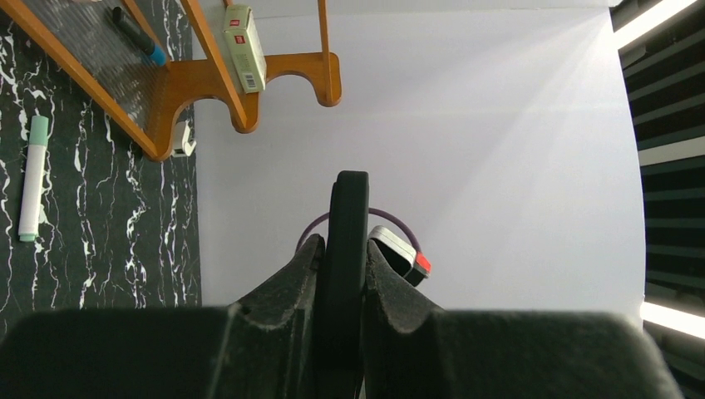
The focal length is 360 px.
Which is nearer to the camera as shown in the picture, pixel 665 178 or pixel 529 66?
pixel 529 66

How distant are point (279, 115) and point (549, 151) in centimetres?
60.2

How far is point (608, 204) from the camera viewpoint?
779 millimetres

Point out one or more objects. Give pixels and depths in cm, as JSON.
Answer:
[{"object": "pale green marker", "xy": [33, 179], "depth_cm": 33.5}]

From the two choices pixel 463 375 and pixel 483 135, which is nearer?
pixel 463 375

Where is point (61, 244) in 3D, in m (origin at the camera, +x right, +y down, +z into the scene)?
(-0.299, 0.044, 0.372)

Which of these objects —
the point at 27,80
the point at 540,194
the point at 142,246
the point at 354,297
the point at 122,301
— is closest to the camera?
the point at 354,297

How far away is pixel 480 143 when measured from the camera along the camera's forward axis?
2.594 ft

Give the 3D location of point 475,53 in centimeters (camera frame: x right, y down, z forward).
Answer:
(29.3, -33.7, 80.6)

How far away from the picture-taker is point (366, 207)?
122 mm

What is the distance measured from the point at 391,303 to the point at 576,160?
0.868 meters

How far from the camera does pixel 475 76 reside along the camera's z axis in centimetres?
80.2

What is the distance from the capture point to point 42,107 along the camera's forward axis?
0.360m

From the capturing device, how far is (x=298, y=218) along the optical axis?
2.587 feet

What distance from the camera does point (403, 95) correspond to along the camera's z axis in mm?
802

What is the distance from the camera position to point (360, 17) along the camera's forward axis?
0.813 m

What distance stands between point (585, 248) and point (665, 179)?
172.0cm

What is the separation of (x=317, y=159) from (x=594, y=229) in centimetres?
62.4
